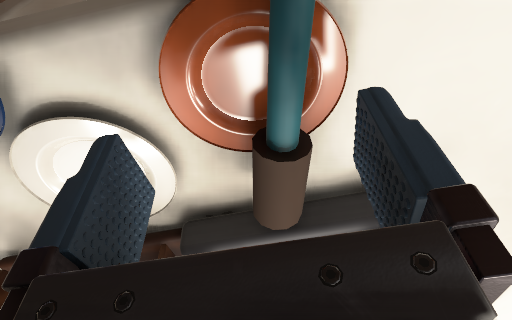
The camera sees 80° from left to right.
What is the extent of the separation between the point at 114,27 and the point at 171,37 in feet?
0.101

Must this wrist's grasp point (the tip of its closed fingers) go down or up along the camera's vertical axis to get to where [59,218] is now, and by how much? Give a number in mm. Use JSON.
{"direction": "down", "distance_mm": 24}

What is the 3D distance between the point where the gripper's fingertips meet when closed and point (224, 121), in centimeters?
5.6

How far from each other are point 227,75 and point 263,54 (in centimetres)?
2.2

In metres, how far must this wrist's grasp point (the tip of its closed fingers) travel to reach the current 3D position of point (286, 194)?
0.056

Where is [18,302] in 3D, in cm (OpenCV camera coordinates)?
(-6.0, 3.6, 7.6)

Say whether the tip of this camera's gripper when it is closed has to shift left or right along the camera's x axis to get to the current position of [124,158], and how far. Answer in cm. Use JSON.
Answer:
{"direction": "left", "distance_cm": 4.8}

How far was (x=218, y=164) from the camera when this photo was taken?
0.220 meters

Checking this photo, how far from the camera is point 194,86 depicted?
16.4 centimetres

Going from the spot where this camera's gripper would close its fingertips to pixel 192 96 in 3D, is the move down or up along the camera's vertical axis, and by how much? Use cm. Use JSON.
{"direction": "up", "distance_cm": 2.9}

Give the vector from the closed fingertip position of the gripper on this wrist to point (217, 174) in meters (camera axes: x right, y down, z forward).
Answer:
(-0.023, 0.017, 0.096)

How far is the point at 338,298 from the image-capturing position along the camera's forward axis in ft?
0.186

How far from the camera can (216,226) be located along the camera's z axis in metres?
0.246

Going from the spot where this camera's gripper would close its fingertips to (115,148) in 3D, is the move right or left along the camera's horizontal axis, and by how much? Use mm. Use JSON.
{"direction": "left", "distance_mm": 49}

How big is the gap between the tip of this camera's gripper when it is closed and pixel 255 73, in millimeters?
53

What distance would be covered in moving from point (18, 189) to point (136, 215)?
16.1cm

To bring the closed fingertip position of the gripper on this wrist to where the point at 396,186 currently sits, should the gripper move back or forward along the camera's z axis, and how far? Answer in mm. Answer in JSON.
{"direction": "back", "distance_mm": 42}

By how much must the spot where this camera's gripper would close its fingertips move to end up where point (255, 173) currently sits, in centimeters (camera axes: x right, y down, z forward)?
(0.5, 1.3, 4.5)

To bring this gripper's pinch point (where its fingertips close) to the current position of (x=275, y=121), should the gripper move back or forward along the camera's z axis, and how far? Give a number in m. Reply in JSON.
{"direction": "forward", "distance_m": 0.020}

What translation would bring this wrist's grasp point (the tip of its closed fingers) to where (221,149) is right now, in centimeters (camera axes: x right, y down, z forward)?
(-1.8, -0.2, 7.8)
